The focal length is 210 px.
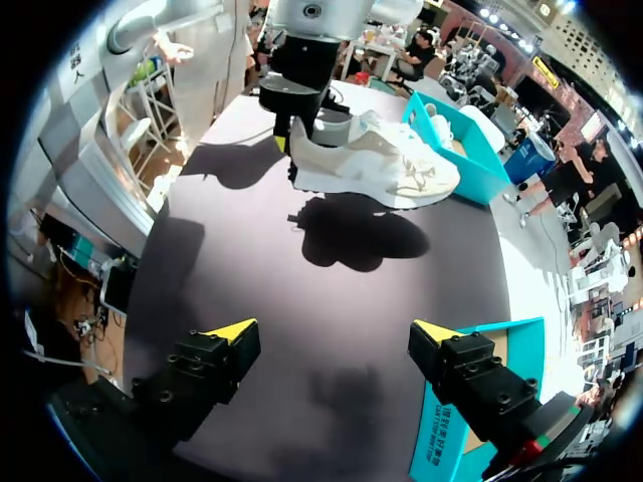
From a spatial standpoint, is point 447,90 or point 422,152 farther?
point 447,90

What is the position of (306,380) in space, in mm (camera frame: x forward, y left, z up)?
(312, 50, -231)

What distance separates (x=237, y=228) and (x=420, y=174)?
35.2cm

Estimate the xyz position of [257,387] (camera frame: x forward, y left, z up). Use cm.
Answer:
(28.9, 13.5, -24.2)

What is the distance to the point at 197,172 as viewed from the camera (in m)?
0.43

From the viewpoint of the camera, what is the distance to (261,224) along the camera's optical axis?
1.353ft

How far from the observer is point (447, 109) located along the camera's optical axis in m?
0.62

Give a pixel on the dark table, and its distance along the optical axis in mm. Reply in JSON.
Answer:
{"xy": [302, 302], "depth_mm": 367}

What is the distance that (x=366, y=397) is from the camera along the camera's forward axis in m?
0.32

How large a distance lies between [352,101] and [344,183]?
600 mm

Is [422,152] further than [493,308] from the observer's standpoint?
No

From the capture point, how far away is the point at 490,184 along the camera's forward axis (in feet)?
1.64

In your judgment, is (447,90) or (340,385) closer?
(340,385)

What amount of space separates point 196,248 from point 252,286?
0.15 metres

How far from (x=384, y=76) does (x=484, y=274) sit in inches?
103.27

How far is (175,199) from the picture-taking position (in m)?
0.39

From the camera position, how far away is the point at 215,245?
37.3 centimetres

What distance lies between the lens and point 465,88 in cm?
253.9
